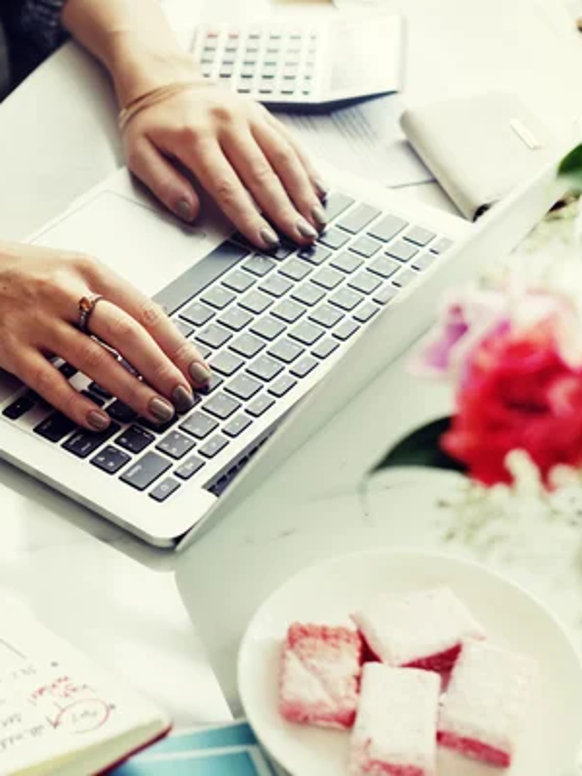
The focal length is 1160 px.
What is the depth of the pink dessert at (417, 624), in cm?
60.4
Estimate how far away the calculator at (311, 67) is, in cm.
108.7
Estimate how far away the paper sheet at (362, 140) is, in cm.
101.8
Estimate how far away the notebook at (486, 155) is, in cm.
95.4
